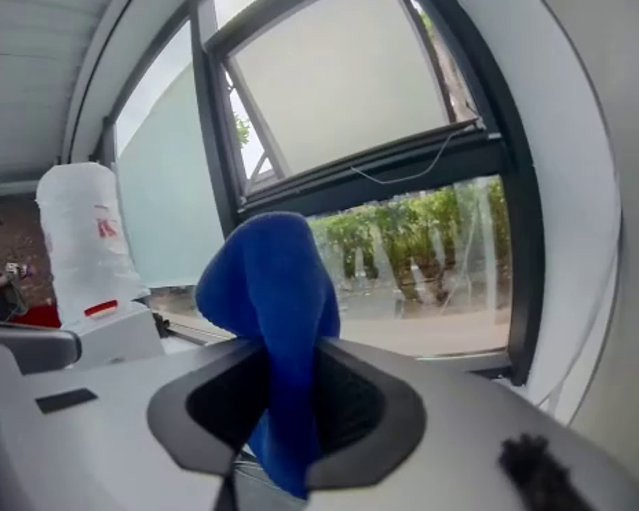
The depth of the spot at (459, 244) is 61.2 centimetres.
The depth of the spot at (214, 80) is 63.3 centimetres.
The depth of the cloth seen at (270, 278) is 9.8 centimetres.
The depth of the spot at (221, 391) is 6.4 centimetres.
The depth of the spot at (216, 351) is 7.7 centimetres.
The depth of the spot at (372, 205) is 67.8 centimetres.
